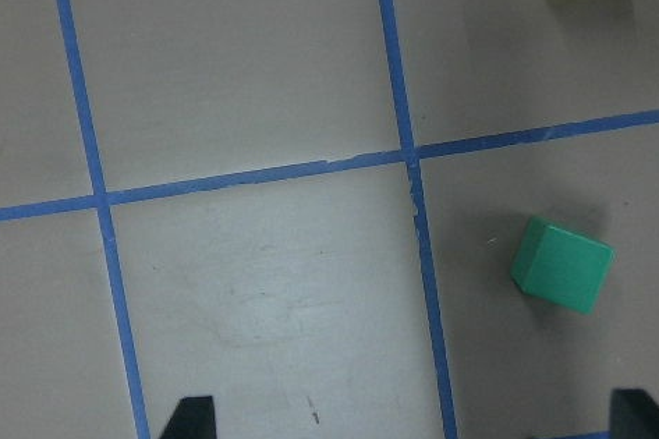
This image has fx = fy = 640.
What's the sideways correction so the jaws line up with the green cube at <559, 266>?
Right by 12.8 cm
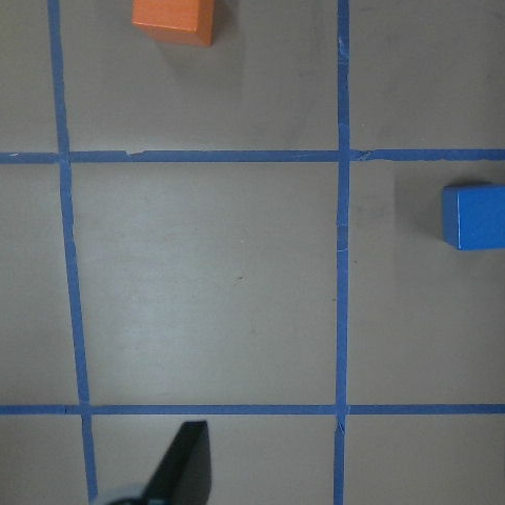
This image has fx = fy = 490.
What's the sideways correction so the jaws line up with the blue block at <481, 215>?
Right by 11.6 cm
